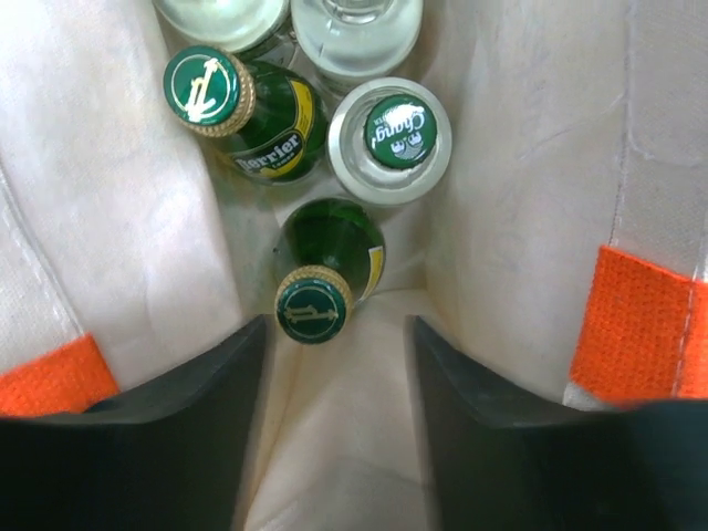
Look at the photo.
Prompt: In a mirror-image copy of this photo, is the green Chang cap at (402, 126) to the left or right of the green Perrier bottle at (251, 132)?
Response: left

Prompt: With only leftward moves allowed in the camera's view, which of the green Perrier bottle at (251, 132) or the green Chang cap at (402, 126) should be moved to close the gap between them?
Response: the green Chang cap

